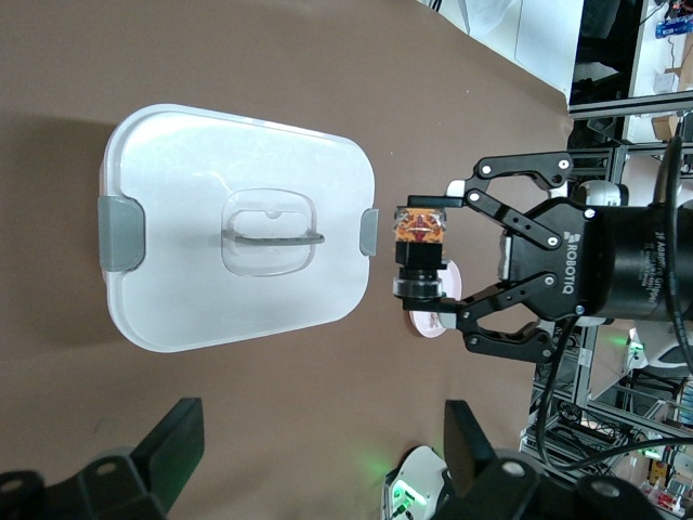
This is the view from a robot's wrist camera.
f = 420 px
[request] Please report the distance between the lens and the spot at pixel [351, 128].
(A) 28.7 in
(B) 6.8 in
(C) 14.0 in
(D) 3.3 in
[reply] A
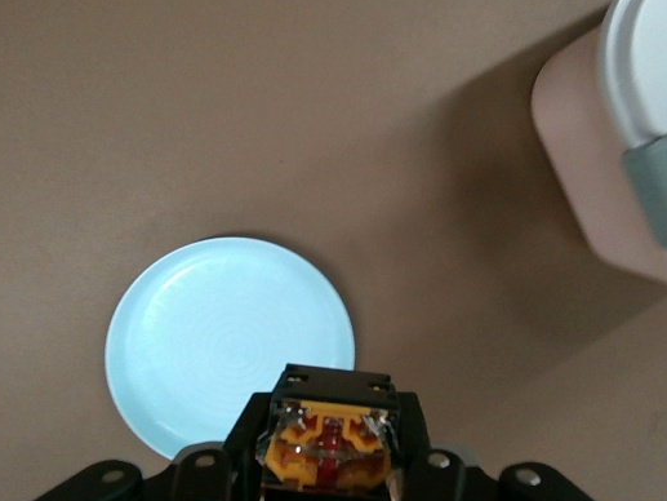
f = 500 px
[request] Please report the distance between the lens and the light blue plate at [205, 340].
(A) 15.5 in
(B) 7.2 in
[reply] A
